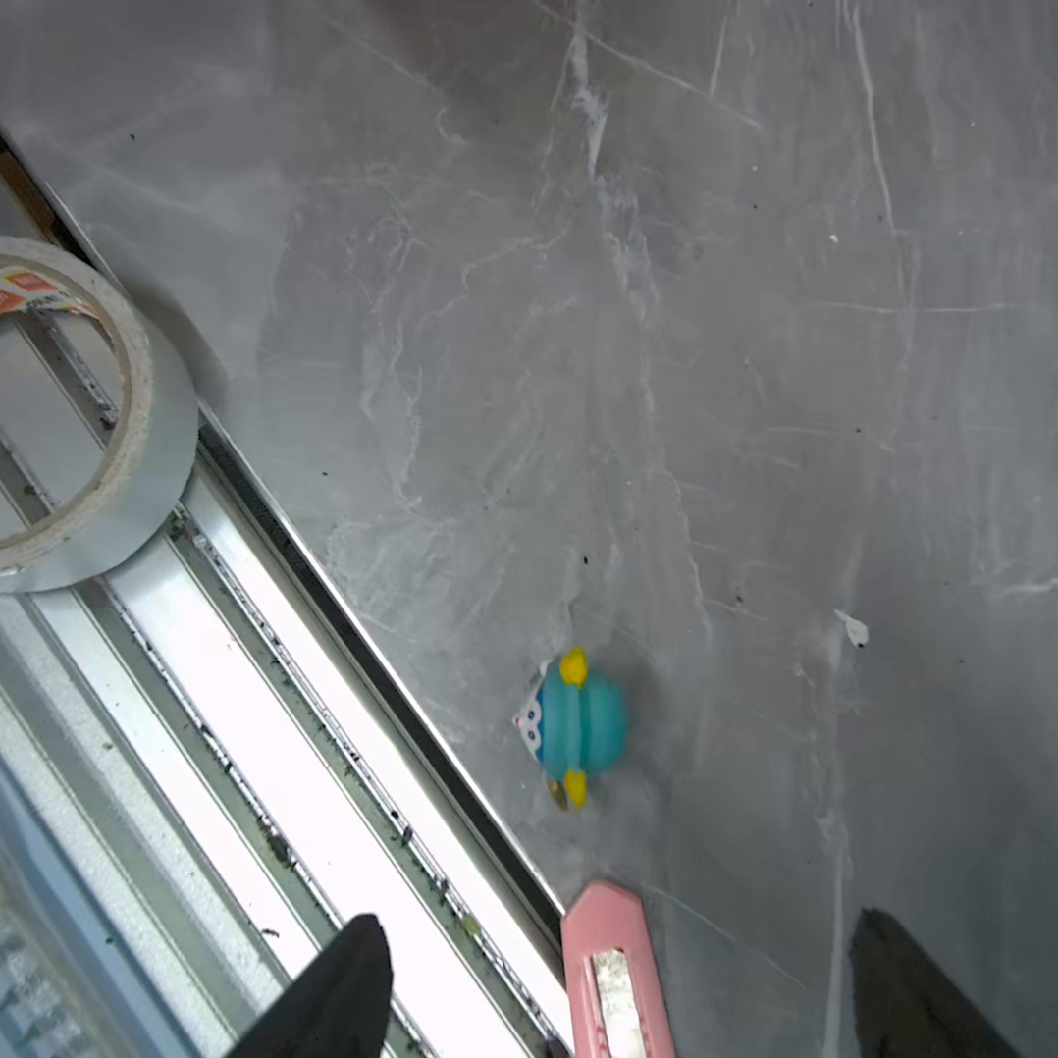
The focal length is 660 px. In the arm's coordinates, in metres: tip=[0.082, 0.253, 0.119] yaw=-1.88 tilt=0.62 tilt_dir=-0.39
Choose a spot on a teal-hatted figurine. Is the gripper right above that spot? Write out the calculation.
Teal-hatted figurine: pixel (578, 728)
Where the gripper would land: (602, 812)
Error right in the picture ≈ -0.007 m
Error up in the picture ≈ 0.026 m
Picture right, in the arm's axes = (cos(yaw), sin(yaw)) = (cos(-1.88), sin(-1.88)) = (-0.304, -0.953)
Picture up, in the arm's axes = (-sin(yaw), cos(yaw)) = (0.953, -0.304)
Move = error right × picture right + error up × picture up = -0.007 × (-0.304, -0.953) + 0.026 × (0.953, -0.304) = (0.027, -0.001) m
Target = tip + move = (0.082, 0.253) + (0.027, -0.001) = (0.109, 0.252) m
Distance to move = √(0.027² + (-0.001)²) = 0.027 m
Lined up (within 0.02 m)? 0.027 ≥ 0.02, so no
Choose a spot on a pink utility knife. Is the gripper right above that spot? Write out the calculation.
Pink utility knife: pixel (619, 1030)
Where the gripper would land: (602, 812)
Error right in the picture ≈ 0.005 m
Error up in the picture ≈ -0.056 m
Picture right, in the arm's axes = (cos(yaw), sin(yaw)) = (cos(-1.88), sin(-1.88)) = (-0.304, -0.953)
Picture up, in the arm's axes = (-sin(yaw), cos(yaw)) = (0.953, -0.304)
Move = error right × picture right + error up × picture up = 0.005 × (-0.304, -0.953) + (-0.056) × (0.953, -0.304) = (-0.055, 0.012) m
Target = tip + move = (0.082, 0.253) + (-0.055, 0.012) = (0.027, 0.265) m
Distance to move = √((-0.055)² + 0.012²) = 0.056 m
Lined up (within 0.02 m)? 0.056 ≥ 0.02, so no
